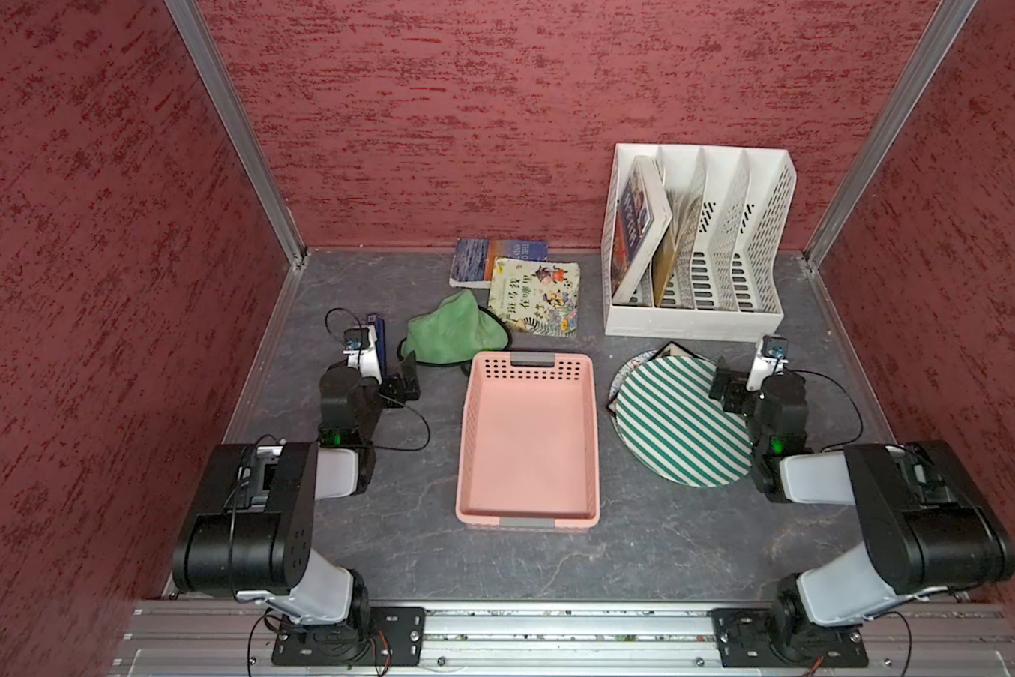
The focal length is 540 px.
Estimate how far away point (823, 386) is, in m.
1.019
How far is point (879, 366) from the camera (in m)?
1.059
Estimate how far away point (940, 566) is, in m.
0.448
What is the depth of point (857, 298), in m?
1.117
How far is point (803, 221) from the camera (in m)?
1.203
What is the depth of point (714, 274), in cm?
118.7
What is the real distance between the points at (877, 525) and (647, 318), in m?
0.588
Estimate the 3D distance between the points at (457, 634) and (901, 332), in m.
0.911
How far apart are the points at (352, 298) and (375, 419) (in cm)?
41.0
